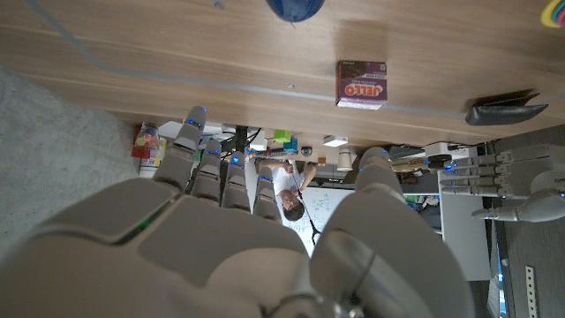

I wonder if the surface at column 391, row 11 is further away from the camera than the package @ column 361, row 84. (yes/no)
No.

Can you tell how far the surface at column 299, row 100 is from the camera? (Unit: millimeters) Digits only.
523

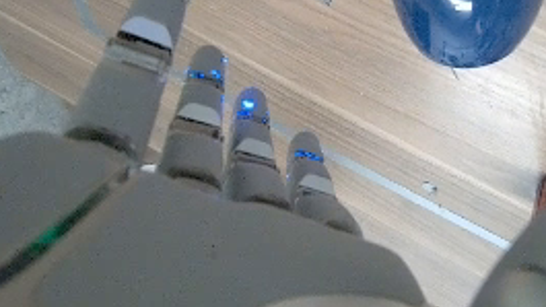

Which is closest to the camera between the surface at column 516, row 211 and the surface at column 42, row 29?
surface at column 516, row 211

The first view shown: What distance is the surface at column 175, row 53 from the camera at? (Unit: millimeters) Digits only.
373

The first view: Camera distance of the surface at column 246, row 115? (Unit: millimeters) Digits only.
637

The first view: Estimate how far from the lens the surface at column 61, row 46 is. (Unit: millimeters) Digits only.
369

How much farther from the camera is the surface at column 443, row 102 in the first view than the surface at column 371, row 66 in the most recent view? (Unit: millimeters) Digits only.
143

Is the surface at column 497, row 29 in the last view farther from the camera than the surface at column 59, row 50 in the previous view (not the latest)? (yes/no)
No.

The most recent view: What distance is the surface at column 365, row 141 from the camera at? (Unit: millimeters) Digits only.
441

